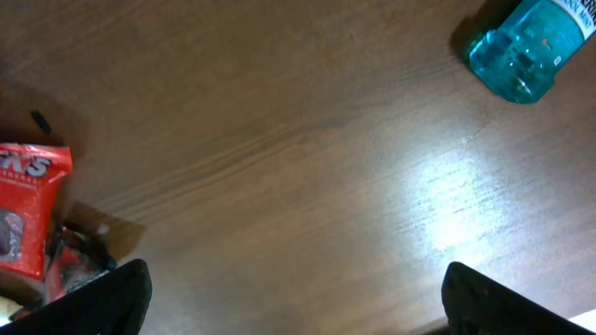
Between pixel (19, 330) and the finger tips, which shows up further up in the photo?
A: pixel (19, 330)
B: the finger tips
B
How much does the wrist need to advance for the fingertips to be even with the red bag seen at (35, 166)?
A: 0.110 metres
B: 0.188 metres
B
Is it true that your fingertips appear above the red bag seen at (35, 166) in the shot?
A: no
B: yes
A
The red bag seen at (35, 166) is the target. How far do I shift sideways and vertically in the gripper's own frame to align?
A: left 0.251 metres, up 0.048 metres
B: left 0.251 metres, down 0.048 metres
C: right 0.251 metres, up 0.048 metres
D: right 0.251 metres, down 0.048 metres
B
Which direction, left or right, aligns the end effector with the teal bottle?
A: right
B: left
A
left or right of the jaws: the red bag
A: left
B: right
A
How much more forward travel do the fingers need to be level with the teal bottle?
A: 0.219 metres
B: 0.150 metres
A
